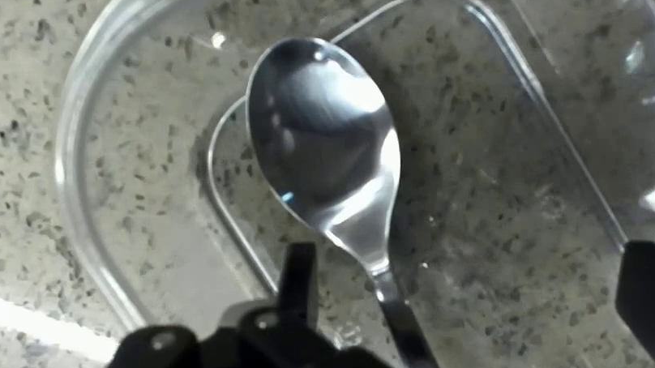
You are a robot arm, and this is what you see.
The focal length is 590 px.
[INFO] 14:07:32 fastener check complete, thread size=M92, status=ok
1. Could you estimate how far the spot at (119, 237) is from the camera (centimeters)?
18.0 cm
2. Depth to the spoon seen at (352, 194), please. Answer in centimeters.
17.0 cm
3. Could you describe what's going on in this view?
A shiny metal spoon lies in a clear, see-through container with rounded edges. Beneath it is a speckled, stone-like surface, and dark gripper parts show at the bottom and right edges.
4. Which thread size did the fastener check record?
The recorded thread size was M92.
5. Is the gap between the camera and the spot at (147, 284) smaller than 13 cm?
nope
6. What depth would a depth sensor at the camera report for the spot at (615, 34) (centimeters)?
17.2 cm
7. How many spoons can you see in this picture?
There is one spoon.
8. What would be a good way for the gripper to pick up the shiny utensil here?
Close the fingers gently around the narrow handle, since the smooth, rounded bowl could slip.
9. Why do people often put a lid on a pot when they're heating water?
A lid traps heat and steam, so the water boils sooner and less energy is wasted.
